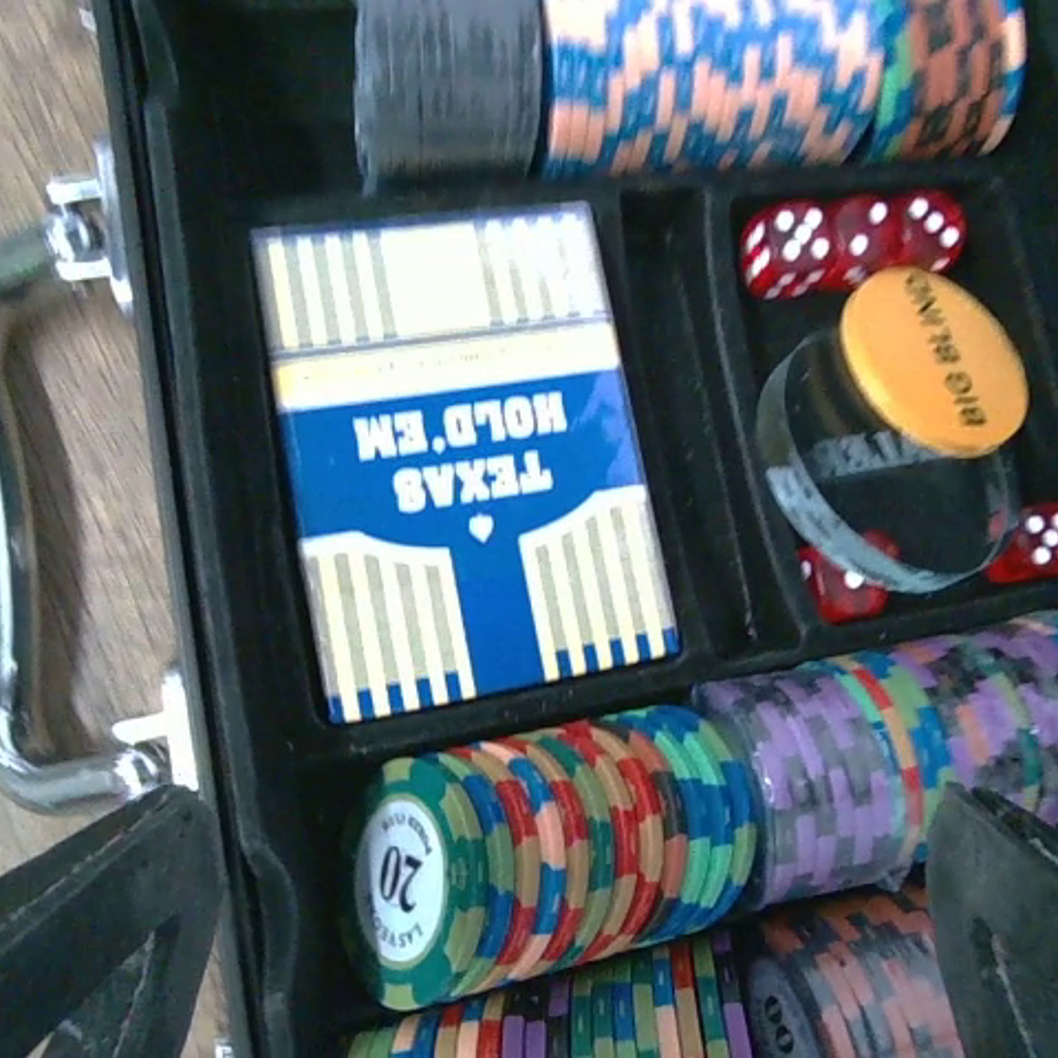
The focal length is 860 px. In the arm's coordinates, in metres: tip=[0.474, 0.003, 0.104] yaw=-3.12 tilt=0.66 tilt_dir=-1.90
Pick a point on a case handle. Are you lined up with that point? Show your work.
Case handle: at (60, 254)
Where the gripper would land if it went straight down: (498, 788)
Gap right in the picture: about -0.078 m
Gap up in the picture: about 0.092 m
Picture right, in the arm's axes = (cos(yaw), sin(yaw)) = (cos(-3.12), sin(-3.12)) = (-1.000, -0.022)
Picture up, in the arm's axes = (-sin(yaw), cos(yaw)) = (0.022, -1.000)
Move = gap right * picture right + gap up * picture up = -0.078 * (-1.000, -0.022) + 0.092 * (0.022, -1.000) = (0.080, -0.090) m
New position = tip + move = (0.474, 0.003) + (0.080, -0.090) = (0.554, -0.087) m
Distance to move = sqrt(0.080^2 + (-0.090)^2) = 0.120 m
Lined up (within 0.02 m)? 0.120 >= 0.02, so no
